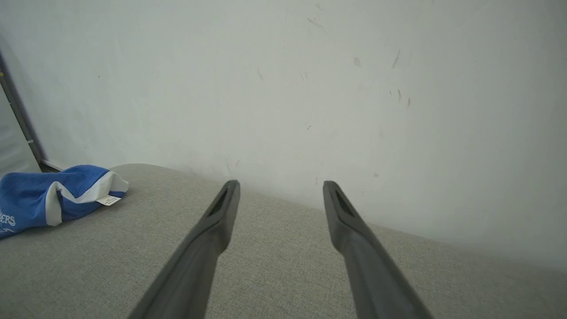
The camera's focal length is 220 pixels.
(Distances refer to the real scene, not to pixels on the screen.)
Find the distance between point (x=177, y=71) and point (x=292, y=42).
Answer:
about 33 centimetres
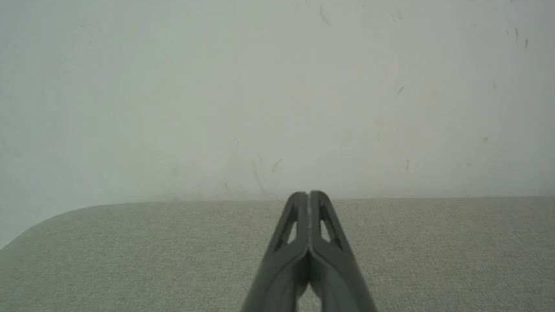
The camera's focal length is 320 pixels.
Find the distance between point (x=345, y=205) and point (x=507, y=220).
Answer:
about 19 centimetres
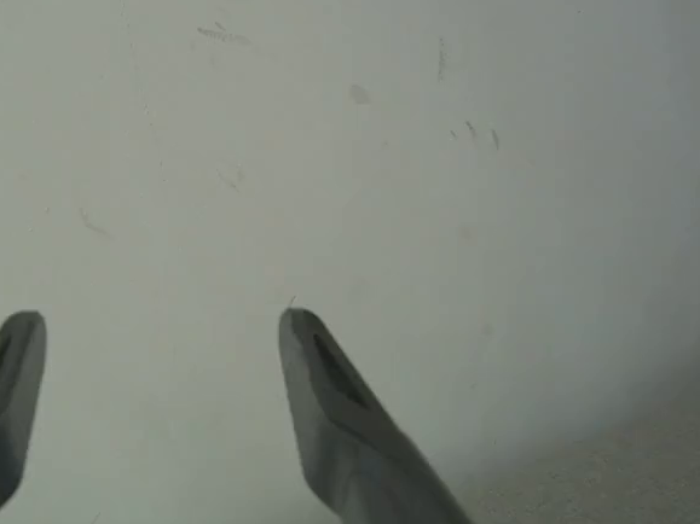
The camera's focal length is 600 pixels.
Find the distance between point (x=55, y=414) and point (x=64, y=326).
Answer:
about 7 centimetres
